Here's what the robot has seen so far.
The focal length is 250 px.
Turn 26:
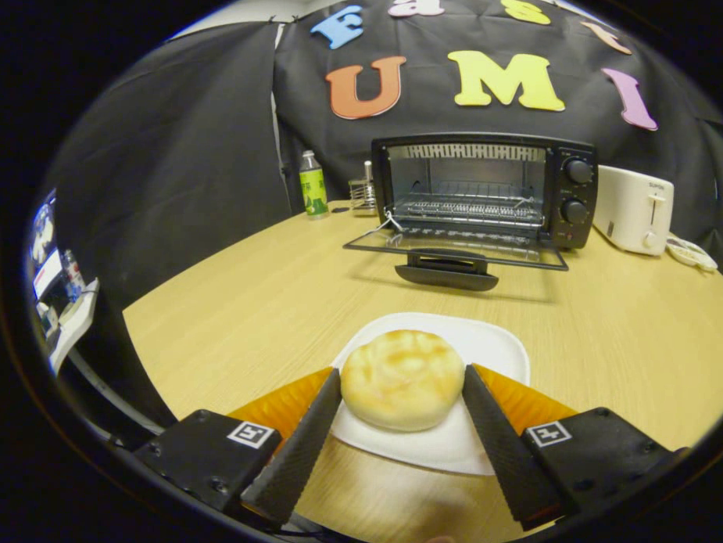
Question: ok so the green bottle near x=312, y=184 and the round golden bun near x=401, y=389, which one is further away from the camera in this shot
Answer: the green bottle

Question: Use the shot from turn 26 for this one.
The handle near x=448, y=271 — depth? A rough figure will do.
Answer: 26cm

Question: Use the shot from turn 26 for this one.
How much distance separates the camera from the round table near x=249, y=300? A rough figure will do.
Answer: 29cm

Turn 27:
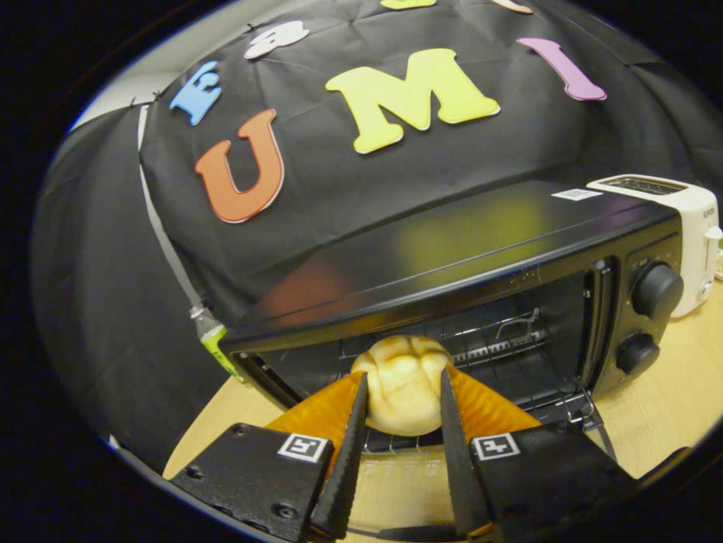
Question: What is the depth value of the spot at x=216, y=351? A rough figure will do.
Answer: 37cm

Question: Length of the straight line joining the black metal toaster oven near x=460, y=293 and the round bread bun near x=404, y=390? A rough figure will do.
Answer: 7cm

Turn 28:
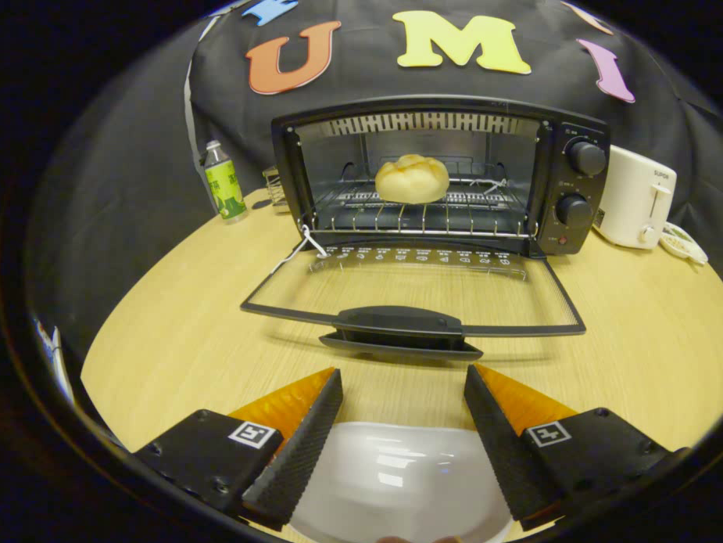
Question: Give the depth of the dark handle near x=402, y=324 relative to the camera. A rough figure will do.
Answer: 14cm

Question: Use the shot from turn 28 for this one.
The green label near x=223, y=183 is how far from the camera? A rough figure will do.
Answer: 40cm

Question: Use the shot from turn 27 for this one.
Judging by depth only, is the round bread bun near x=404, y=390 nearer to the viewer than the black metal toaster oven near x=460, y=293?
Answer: no

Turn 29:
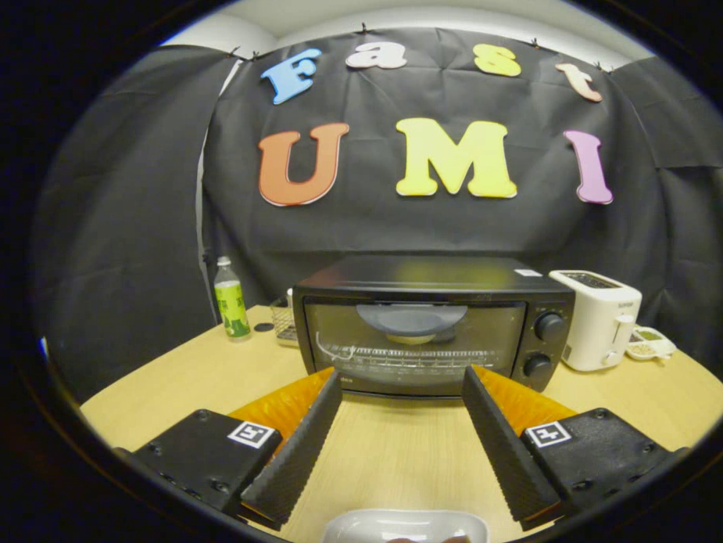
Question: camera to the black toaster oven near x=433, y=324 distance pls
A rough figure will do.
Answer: 25cm

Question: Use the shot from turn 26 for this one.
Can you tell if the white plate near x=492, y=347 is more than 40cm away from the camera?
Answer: no

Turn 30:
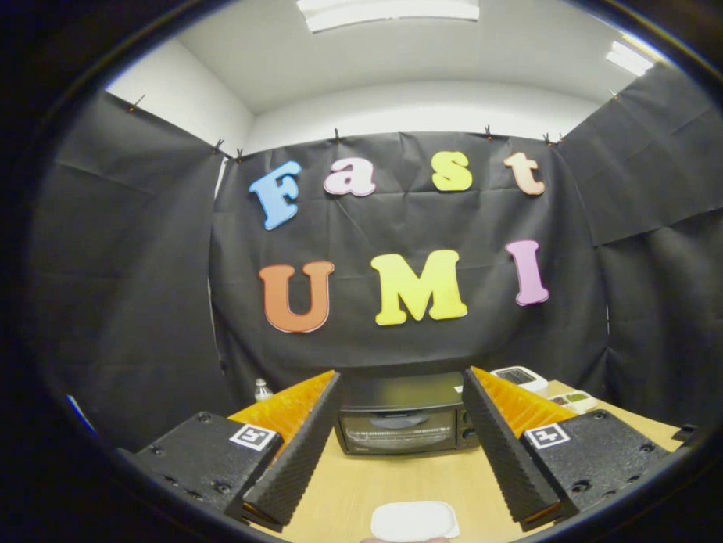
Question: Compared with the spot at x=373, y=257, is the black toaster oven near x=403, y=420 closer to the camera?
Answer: yes

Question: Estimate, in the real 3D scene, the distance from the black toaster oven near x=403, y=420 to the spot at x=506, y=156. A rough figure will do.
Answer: 132cm

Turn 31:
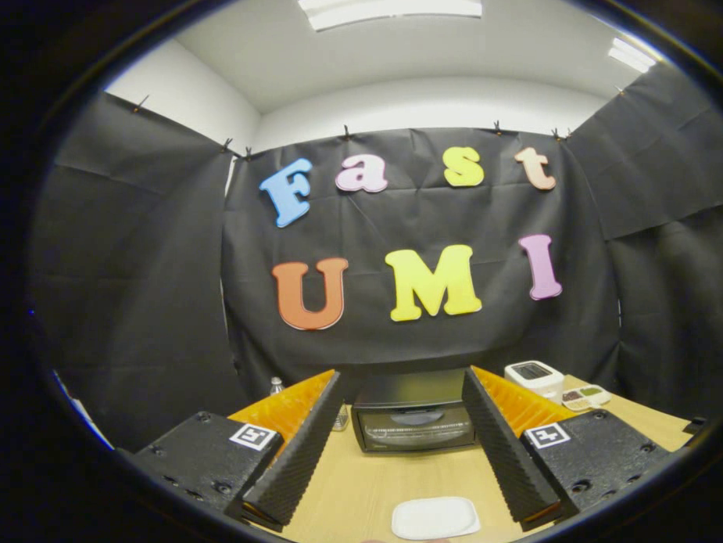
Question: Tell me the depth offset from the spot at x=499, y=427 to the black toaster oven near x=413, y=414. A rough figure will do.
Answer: 36cm

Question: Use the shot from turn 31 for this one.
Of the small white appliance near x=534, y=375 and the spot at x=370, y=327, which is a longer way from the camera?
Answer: the spot at x=370, y=327

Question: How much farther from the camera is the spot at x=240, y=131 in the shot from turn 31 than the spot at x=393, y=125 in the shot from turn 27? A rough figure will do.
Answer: 105cm

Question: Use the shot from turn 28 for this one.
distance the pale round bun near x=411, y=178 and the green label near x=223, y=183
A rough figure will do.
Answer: 38cm

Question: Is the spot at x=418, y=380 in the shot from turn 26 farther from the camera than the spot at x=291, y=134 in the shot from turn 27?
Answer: no

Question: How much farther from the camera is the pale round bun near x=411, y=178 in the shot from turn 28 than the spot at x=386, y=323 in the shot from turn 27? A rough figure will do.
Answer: 11cm

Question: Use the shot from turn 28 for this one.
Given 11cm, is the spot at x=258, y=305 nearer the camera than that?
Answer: no

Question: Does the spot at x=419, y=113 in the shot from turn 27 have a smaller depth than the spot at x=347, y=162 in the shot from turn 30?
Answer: yes

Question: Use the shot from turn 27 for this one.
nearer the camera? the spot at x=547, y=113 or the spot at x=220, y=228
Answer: the spot at x=547, y=113

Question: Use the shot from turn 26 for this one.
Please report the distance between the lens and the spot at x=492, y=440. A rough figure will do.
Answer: 7cm

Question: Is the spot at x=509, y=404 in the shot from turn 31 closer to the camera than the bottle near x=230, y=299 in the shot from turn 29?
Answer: yes

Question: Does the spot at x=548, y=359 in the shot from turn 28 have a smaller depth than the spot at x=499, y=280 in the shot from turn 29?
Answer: yes

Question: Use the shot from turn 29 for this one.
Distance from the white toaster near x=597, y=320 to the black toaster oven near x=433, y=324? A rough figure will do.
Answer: 27cm

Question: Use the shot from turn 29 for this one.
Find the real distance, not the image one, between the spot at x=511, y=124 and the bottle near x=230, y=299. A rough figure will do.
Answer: 93cm

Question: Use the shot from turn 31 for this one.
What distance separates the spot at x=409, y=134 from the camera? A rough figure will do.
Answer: 104cm

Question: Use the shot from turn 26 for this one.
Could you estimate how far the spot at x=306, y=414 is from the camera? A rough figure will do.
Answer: 9cm

